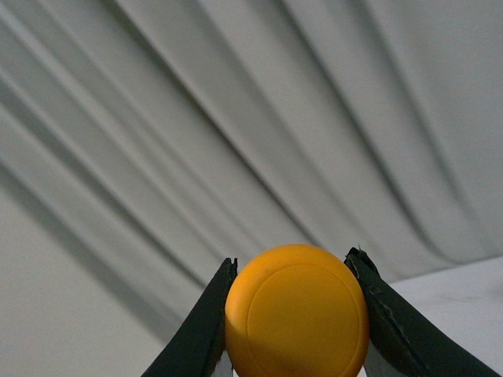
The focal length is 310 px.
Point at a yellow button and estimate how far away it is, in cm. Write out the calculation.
Position in the image: (297, 320)
Edge pixels: (225, 310), (366, 310)
Span in the image = 366 - 225 = 141 px
Physical span ≈ 3.5 cm
Distance from the camera = focal length * physical span / span in the image = 310 * 3.5 / 141 = 7.7 cm
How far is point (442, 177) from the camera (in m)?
0.418
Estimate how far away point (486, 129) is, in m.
0.358
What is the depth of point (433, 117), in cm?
36.8
